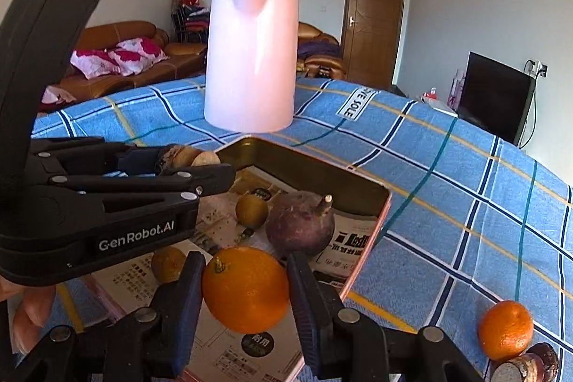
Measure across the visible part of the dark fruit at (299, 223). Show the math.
Real size ≈ 4.7 cm
Opposite edges: (266, 223), (334, 224)
Apparent size = sqrt((334 - 266)^2 + (224 - 223)^2) = 68 px
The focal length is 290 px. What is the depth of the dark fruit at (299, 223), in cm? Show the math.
Distance = focal length * real size / apparent size = 290 * 4.7 / 68 = 20.0 cm
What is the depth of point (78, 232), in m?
0.076
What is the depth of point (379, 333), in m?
0.064
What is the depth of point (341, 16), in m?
3.481
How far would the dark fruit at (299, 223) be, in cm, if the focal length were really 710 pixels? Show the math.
Distance = focal length * real size / apparent size = 710 * 4.7 / 68 = 49.1 cm
